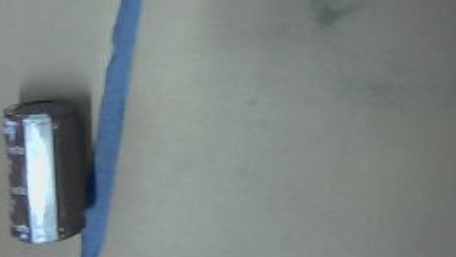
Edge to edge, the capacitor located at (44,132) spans 3 cm.
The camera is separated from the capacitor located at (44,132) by 32 cm.
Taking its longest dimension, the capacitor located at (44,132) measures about 6 cm.
